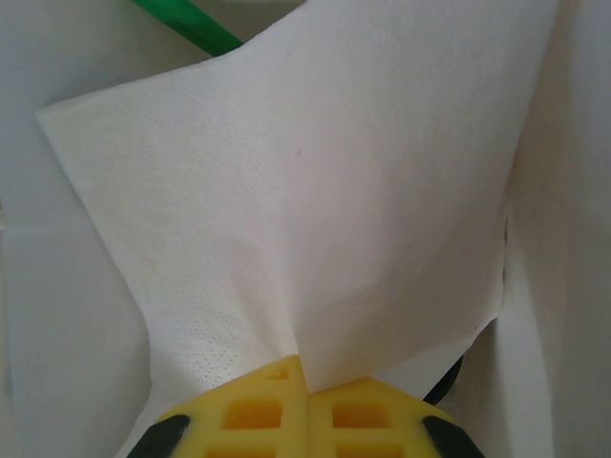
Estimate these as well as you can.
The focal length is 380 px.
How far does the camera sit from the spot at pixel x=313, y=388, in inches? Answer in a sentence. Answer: From the lens, the spot at pixel x=313, y=388 is about 2.9 inches away.
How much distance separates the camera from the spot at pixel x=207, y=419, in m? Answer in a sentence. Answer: The spot at pixel x=207, y=419 sits 0.063 metres from the camera.
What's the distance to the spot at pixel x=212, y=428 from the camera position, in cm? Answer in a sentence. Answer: Relative to the camera, the spot at pixel x=212, y=428 sits at a depth of 6.0 centimetres.
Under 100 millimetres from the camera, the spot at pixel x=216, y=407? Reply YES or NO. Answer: YES
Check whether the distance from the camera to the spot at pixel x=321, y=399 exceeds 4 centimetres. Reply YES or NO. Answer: YES
